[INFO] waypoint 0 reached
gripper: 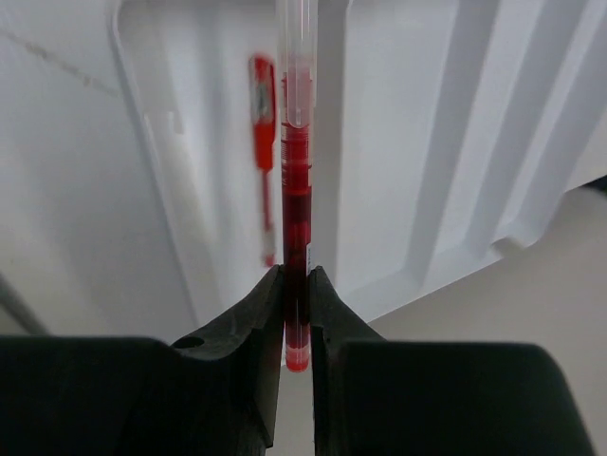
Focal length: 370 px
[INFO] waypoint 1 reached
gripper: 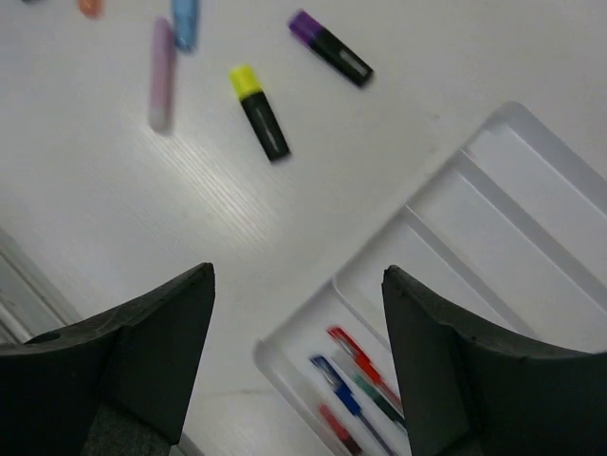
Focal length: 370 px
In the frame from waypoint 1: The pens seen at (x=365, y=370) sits 346 mm from the camera.
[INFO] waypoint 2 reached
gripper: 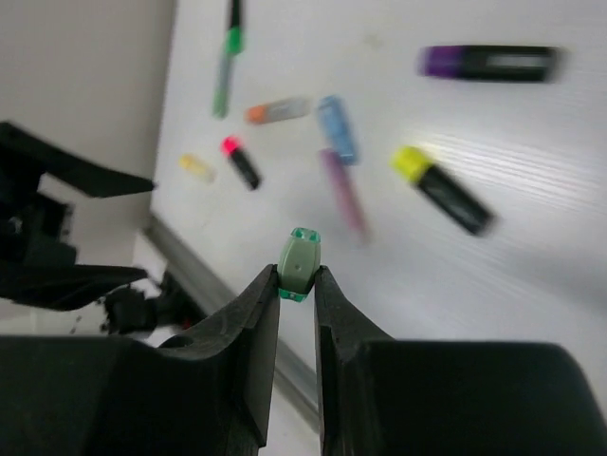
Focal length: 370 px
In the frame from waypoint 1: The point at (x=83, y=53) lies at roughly 398 mm from the camera.
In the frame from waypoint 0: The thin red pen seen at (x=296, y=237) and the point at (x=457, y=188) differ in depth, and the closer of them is the thin red pen seen at (x=296, y=237).
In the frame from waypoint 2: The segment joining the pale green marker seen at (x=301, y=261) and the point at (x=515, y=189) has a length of 227 mm.
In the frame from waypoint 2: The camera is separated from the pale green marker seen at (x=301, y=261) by 138 mm.
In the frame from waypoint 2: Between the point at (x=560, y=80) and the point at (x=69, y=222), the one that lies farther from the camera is the point at (x=69, y=222).
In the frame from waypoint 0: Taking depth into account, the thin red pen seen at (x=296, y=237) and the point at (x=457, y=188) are 261 mm apart.
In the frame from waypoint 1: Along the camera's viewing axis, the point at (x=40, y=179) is 374 mm out.
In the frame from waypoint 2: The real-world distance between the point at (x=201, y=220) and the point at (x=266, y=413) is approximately 607 mm.
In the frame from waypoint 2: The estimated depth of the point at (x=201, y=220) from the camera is 677 mm.
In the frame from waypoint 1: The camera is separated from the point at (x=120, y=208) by 371 mm.
